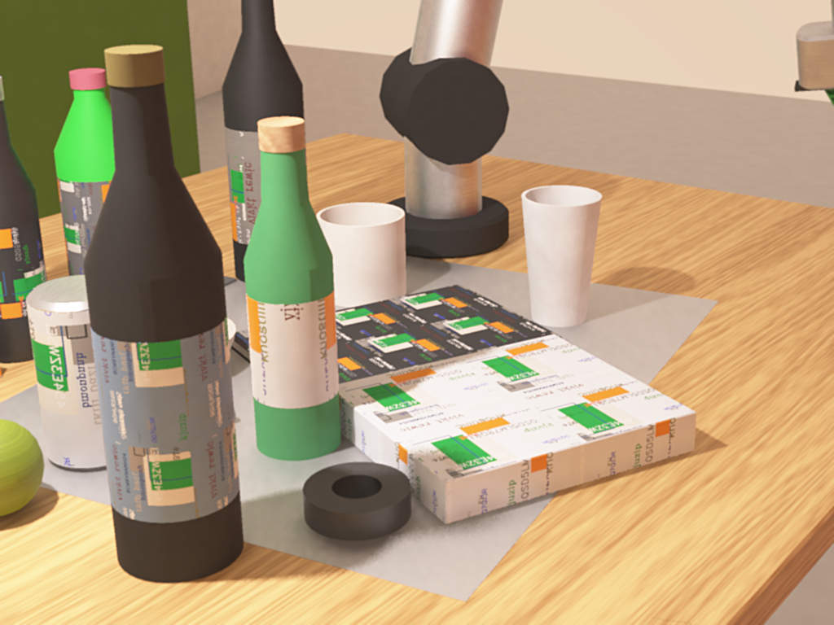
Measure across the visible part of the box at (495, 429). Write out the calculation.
Real size ≈ 21.0 cm
Edge pixels: (371, 458), (660, 392)
Size in pixels = sqrt((660 - 371)^2 + (458 - 392)^2) = 296 px
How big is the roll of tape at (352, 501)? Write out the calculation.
Real size ≈ 6.7 cm
Edge pixels: (303, 501), (410, 501)
Size in pixels = 410 - 303 = 107 px
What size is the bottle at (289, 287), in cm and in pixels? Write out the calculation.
Real size ≈ 23.5 cm
Edge pixels: (282, 118), (297, 460)
Size in pixels = sqrt((297 - 282)^2 + (460 - 118)^2) = 342 px
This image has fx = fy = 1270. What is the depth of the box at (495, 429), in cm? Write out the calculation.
Distance = focal length * real size / size in pixels = 1270 * 21.0 / 296 = 90.1 cm
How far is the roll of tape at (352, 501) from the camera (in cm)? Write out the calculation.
Distance = focal length * real size / size in pixels = 1270 * 6.7 / 107 = 79.5 cm
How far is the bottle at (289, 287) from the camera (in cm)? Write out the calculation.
Distance = focal length * real size / size in pixels = 1270 * 23.5 / 342 = 87.3 cm
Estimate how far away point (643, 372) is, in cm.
101.4
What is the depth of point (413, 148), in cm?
129.4
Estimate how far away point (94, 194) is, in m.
1.09
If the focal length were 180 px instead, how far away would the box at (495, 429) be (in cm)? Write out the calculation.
Distance = focal length * real size / size in pixels = 180 * 21.0 / 296 = 12.8 cm
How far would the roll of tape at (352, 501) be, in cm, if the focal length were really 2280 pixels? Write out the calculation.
Distance = focal length * real size / size in pixels = 2280 * 6.7 / 107 = 142.8 cm
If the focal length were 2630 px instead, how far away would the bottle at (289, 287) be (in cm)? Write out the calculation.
Distance = focal length * real size / size in pixels = 2630 * 23.5 / 342 = 180.7 cm
